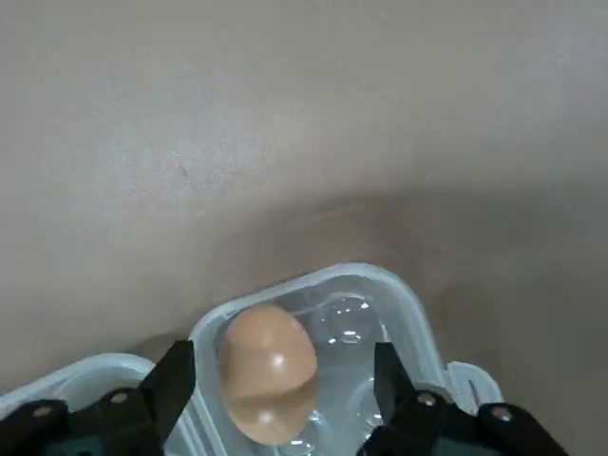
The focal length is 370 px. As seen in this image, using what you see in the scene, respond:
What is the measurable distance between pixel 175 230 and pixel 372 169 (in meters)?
0.099

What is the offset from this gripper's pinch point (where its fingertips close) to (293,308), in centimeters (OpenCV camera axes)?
(0.2, -1.5, 1.7)

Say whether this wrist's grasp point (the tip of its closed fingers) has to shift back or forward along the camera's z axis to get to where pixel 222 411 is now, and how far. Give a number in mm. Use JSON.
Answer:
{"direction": "forward", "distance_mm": 22}

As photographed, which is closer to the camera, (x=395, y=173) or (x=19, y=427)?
(x=19, y=427)

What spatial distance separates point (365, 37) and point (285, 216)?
8.8cm

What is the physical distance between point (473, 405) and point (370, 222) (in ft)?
0.306

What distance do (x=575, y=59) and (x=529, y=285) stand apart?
0.333 ft

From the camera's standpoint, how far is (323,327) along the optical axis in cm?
17.4

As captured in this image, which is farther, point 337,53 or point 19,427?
point 337,53

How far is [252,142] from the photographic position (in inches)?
6.81

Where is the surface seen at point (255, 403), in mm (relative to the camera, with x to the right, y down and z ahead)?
(-20, 67, 145)

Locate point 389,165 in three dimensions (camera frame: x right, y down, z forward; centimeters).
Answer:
(3.8, -3.1, 17.0)

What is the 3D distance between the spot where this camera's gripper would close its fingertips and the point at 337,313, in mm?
31

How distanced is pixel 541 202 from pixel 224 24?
0.547ft

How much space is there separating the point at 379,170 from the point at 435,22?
6.9cm

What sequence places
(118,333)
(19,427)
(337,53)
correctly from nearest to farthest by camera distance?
(19,427) → (337,53) → (118,333)

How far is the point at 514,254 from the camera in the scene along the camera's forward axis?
17.0 cm

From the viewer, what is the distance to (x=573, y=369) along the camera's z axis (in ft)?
0.569

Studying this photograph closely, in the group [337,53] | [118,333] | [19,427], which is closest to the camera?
[19,427]

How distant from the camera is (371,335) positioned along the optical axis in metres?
0.173

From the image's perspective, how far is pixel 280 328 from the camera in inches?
5.88

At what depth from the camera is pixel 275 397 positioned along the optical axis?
0.144 meters

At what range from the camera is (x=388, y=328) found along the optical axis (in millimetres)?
171

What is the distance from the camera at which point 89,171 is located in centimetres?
18.0

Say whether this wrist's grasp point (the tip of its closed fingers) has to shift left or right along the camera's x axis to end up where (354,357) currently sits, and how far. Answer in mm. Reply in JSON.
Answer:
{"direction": "right", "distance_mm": 32}

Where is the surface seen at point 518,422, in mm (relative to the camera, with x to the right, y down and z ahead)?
(52, 47, 90)

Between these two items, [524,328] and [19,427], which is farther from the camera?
[524,328]
